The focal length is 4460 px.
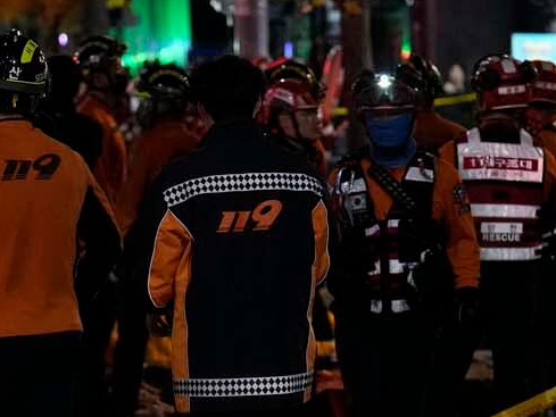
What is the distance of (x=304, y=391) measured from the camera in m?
14.2

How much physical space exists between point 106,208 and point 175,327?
1021 millimetres

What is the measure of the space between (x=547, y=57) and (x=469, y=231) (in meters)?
35.3

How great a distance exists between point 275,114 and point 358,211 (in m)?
4.40

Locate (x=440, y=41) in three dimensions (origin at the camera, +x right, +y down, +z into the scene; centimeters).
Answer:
(239, -246, 6567)

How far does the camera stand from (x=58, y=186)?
1451cm

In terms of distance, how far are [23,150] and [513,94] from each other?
6.70 metres

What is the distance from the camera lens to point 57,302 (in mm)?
14525

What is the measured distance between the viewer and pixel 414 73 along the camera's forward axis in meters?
24.0

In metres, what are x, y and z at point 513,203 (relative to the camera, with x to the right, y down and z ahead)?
(1.08, -0.02, 20.45)

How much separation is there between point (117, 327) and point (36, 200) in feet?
38.7

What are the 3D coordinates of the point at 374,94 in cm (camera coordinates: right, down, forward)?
(39, -46, 1824)

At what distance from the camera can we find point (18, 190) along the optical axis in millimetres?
14372

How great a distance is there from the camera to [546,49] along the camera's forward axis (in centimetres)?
5210

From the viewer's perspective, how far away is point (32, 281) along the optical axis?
47.4 feet

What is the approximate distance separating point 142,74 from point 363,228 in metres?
8.39

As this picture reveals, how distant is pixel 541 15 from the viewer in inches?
2519

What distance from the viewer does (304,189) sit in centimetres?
1399
